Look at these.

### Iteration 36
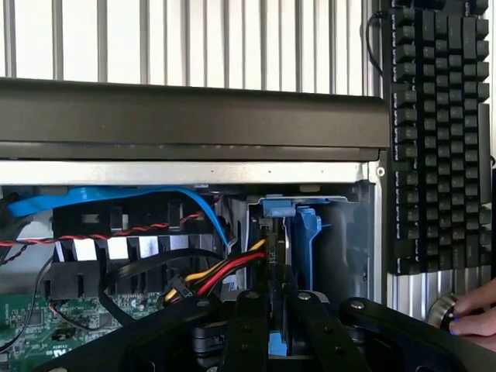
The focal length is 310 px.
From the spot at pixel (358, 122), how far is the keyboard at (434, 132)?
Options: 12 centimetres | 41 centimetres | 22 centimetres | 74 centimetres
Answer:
22 centimetres
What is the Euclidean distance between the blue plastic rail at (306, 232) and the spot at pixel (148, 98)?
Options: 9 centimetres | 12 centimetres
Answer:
12 centimetres
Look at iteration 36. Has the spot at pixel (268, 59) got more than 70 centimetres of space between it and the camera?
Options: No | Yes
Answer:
No

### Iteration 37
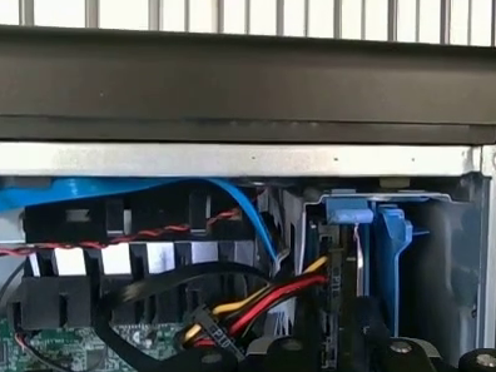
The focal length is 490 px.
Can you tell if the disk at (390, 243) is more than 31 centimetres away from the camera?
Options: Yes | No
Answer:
No
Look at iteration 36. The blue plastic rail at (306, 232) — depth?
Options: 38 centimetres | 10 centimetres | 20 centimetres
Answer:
20 centimetres

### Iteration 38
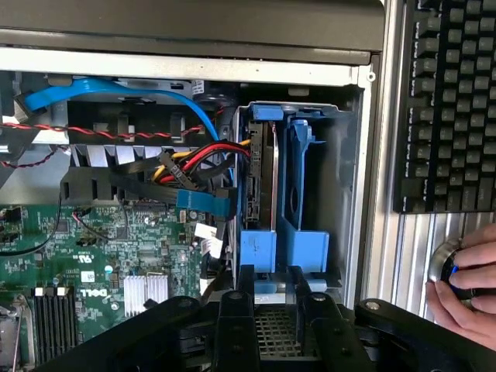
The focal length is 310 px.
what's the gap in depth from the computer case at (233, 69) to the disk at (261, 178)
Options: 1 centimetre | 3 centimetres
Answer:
3 centimetres
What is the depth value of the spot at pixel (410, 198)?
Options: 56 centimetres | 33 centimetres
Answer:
33 centimetres
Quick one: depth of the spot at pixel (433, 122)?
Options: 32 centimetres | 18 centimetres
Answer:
32 centimetres

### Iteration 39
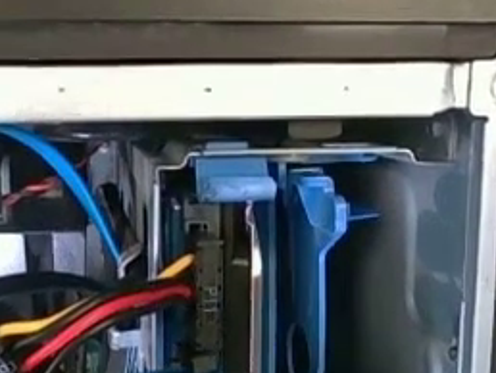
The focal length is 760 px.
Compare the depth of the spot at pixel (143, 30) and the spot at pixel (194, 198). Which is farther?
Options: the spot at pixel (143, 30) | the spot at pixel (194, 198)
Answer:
the spot at pixel (194, 198)
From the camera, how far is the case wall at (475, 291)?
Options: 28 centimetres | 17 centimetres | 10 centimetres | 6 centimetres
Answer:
17 centimetres

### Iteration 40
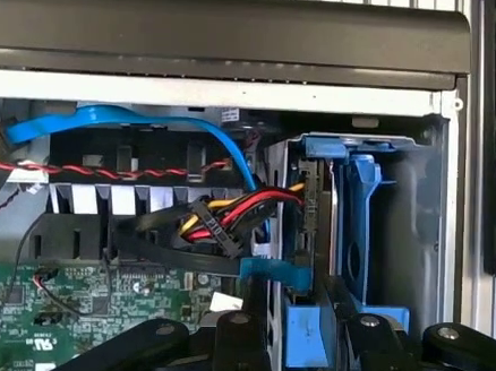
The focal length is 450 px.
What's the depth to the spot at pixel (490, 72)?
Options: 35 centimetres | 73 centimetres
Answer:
35 centimetres
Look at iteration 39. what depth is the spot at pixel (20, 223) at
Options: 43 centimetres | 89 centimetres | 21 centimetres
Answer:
21 centimetres
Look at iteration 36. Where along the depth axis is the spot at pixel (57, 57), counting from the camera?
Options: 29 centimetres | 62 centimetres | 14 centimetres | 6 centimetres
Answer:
29 centimetres
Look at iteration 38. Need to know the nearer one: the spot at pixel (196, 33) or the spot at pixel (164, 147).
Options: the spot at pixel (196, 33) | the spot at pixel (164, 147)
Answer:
the spot at pixel (196, 33)
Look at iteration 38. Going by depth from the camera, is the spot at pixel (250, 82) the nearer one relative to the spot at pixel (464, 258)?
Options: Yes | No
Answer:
Yes
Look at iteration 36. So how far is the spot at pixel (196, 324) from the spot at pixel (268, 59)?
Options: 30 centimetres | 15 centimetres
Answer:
30 centimetres
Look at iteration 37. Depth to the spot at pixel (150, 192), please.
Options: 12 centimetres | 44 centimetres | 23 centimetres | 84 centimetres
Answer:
23 centimetres
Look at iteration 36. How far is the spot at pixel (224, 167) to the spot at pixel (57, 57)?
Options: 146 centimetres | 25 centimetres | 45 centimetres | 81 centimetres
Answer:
25 centimetres
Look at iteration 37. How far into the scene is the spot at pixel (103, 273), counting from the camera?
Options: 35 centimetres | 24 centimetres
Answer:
24 centimetres
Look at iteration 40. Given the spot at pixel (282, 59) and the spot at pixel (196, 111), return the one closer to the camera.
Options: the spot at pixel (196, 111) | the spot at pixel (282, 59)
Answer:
the spot at pixel (282, 59)
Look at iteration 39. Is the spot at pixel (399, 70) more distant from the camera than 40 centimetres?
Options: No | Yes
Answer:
No
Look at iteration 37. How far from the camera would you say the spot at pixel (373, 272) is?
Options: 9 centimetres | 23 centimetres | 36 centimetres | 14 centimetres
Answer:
23 centimetres
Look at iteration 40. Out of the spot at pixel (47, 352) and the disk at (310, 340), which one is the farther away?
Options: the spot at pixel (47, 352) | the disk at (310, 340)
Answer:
the spot at pixel (47, 352)
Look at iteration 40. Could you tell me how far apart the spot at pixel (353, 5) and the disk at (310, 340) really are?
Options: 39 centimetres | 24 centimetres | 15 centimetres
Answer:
15 centimetres
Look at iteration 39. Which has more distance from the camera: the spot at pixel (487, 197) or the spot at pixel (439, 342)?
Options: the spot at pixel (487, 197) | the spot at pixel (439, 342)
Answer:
the spot at pixel (439, 342)
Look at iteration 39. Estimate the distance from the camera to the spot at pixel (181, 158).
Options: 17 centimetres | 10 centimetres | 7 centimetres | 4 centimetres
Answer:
17 centimetres
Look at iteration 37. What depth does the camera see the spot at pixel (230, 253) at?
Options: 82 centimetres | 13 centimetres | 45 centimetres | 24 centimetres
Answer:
24 centimetres
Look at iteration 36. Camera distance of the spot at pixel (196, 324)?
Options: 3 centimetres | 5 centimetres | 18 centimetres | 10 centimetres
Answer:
10 centimetres
